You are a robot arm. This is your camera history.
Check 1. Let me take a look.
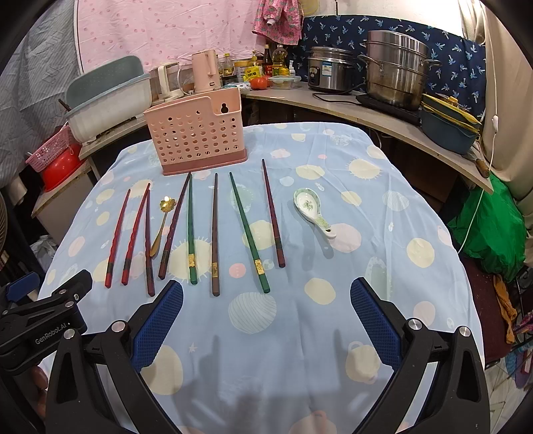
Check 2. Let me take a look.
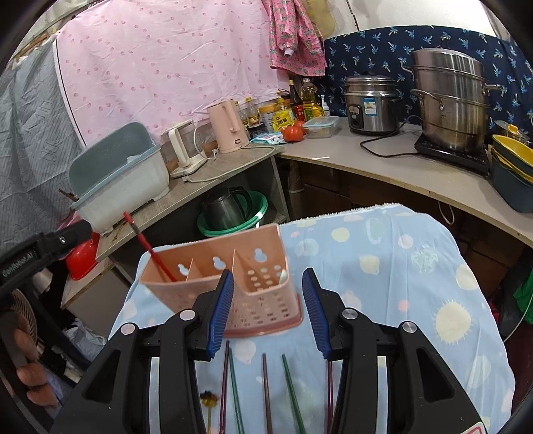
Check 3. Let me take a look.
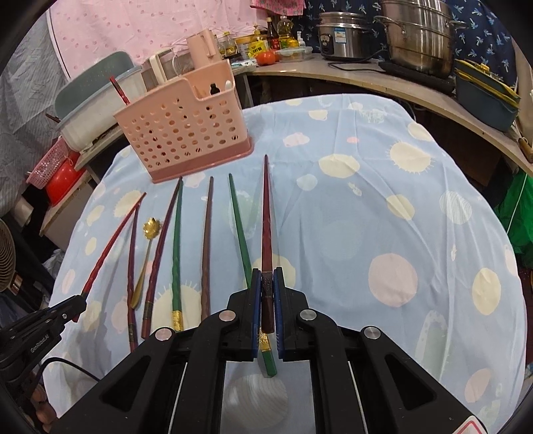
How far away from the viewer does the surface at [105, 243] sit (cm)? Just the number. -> 25
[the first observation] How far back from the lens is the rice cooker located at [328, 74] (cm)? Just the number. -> 80
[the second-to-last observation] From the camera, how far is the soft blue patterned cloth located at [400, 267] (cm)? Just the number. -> 28
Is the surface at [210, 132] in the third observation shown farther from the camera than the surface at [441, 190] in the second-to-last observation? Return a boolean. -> False
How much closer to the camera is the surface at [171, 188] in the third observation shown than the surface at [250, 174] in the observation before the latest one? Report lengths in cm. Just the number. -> 70
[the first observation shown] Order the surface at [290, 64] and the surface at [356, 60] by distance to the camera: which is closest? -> surface at [356, 60]
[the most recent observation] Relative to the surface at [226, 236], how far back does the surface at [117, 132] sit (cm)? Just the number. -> 29
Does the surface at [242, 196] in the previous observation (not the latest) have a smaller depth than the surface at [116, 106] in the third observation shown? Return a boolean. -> False
